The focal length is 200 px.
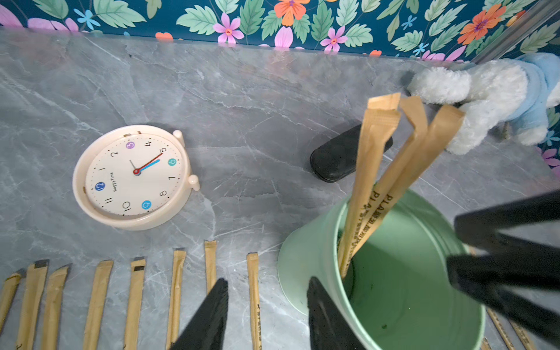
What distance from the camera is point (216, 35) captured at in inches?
16.28

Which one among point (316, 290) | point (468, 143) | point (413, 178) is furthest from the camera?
point (468, 143)

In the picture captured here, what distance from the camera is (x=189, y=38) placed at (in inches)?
16.19

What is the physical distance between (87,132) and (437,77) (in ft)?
2.064

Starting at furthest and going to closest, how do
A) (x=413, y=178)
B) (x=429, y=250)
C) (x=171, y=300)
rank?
(x=171, y=300) → (x=429, y=250) → (x=413, y=178)

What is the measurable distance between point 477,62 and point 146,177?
2.888ft

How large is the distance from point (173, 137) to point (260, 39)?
310 millimetres

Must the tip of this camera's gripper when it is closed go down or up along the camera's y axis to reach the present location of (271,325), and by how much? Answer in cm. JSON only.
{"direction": "down", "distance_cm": 11.3}

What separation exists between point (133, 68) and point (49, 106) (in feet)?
0.424

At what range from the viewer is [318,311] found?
0.247ft

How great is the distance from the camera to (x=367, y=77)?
449 mm

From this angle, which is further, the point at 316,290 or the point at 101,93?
the point at 101,93

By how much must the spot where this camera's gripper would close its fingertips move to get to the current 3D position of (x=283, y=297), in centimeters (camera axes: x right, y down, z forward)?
(1.6, 9.0, 14.7)

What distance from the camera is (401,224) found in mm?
175

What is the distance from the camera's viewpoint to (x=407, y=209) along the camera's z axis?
164 millimetres

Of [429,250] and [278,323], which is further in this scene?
[278,323]

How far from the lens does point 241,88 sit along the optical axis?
36.8 centimetres

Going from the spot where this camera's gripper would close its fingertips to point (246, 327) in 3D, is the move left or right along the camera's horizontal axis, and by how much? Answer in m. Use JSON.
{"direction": "left", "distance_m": 0.028}

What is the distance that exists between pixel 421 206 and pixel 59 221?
380mm

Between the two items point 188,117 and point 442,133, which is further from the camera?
point 188,117

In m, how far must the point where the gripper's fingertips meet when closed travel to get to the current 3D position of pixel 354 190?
0.068

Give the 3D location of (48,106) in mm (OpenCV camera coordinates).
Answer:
(-328, -96, 288)

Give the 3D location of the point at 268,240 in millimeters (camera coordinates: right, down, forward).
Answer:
(-4, 82, 266)

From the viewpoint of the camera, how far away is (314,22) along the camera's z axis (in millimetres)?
420

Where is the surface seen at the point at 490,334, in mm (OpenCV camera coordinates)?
(303, 204, 268)

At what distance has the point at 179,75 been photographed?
0.353 m

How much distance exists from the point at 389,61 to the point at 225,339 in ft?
2.040
